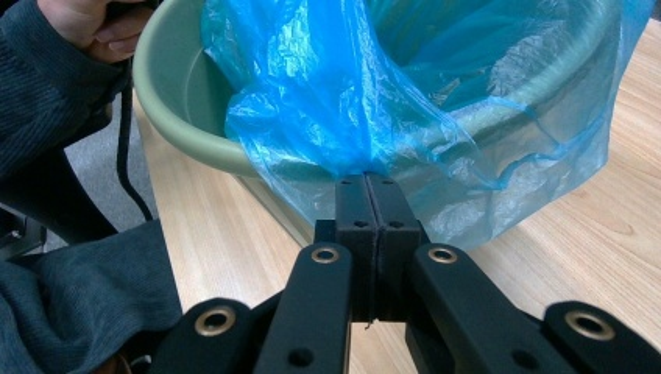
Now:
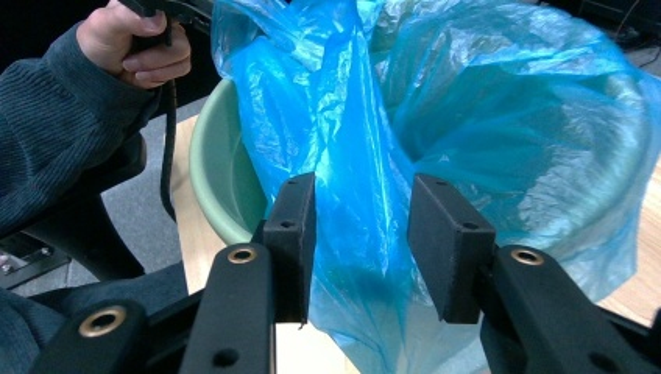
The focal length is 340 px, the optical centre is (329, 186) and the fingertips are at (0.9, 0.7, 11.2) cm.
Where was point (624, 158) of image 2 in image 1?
[595, 30]
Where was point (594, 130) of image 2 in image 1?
[570, 0]
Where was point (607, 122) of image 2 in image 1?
out of view
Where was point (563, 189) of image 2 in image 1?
[532, 59]
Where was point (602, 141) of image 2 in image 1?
[576, 11]
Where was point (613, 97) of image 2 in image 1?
out of view
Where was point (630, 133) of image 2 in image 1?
[604, 5]
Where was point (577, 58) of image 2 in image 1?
out of view
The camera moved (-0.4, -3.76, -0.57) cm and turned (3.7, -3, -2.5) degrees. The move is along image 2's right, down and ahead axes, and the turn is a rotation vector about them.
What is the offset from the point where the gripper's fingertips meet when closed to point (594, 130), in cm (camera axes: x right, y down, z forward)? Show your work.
In image 1: (570, 0)
Lens distortion: small
Corrected for the turn = (570, 0) rotated by (-3.7, 3, 2.5) degrees = (597, 32)
Parallax in y = 32 - 130 = -98 px
Pixels from centre = 32 - 186 = -154 px
Depth = (focal length * move down - pixels from centre * move ahead) / parallax = (340 * (-3.76) - (-154) * (-0.57)) / (-98) = (-1278.4 - 87.78) / (-98) = -1366.18 / (-98) = 13.9 cm
Right of the camera = (x - centre x) * depth / focal length = (594 - 329) * 13.9 / 340 = 10.8 cm
Down from the camera = (y - centre y) * depth / focal length = (130 - 186) * 13.9 / 340 = -2.3 cm
Offset = (right, down, depth) - fingertips = (10.8, -2.3, 13.9) - (0.9, 0.7, 11.2) = (9.9, -3.0, 2.7) cm
Between the fingers? no
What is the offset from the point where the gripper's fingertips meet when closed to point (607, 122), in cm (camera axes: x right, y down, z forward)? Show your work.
In image 1: out of view, so can't triangulate
Estimated depth ≈ 14.3 cm
Right of the camera = (x - centre x) * depth / focal length = (607 - 329) * 14.3 / 340 = 11.7 cm
Down from the camera = (y - centre y) * depth / focal length = (122 - 186) * 14.3 / 340 = -2.7 cm
Offset = (right, down, depth) - fingertips = (11.7, -2.7, 14.3) - (0.9, 0.7, 11.2) = (10.8, -3.4, 3.1) cm
Between the fingers? no
